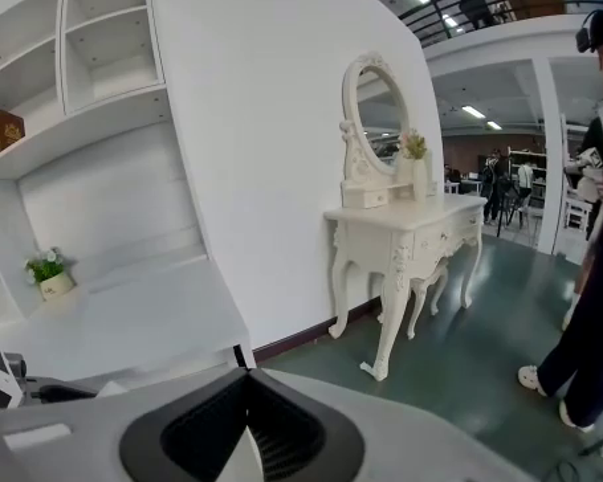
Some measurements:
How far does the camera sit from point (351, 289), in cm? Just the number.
129.8

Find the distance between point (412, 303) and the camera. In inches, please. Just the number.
60.6

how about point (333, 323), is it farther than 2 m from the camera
No.

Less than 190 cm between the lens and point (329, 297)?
Yes.

